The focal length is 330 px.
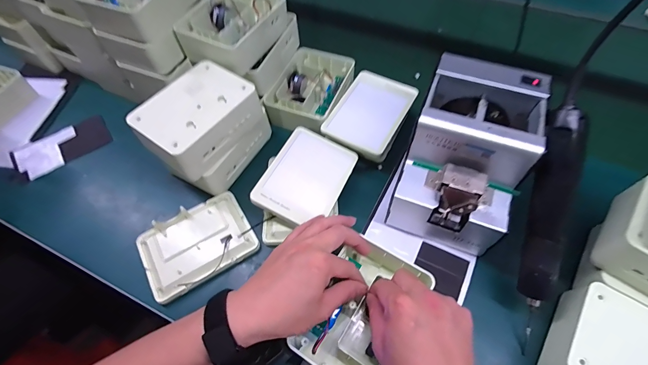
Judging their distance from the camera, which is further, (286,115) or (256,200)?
(286,115)

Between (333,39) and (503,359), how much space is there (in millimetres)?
897

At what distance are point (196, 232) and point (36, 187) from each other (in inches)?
11.32

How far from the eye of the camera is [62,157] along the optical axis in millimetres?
511

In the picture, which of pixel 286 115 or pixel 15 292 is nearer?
pixel 286 115

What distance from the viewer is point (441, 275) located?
400 mm

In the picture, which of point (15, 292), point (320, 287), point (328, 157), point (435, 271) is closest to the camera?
point (320, 287)

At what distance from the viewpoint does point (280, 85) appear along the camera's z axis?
1.732ft

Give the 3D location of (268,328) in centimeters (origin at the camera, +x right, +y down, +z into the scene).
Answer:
(-4.8, 12.7, 28.5)

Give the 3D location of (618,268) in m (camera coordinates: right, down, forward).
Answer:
(0.295, 0.087, 0.329)

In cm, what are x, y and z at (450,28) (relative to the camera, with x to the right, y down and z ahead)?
(36.7, -44.3, 94.7)

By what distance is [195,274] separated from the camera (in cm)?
40.0

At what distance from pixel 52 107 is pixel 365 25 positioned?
2.547 feet

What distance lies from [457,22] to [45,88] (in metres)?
0.978

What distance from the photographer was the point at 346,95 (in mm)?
509

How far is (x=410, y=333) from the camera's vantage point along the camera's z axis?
10.52 inches

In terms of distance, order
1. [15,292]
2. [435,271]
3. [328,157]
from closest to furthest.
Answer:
1. [435,271]
2. [328,157]
3. [15,292]

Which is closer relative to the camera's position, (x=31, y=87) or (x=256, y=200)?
(x=256, y=200)

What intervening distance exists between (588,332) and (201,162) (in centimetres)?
45.0

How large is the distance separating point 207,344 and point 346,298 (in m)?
0.136

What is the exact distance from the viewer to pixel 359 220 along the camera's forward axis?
44.6 cm

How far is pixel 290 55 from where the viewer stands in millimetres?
542

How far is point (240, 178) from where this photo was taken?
49.1cm
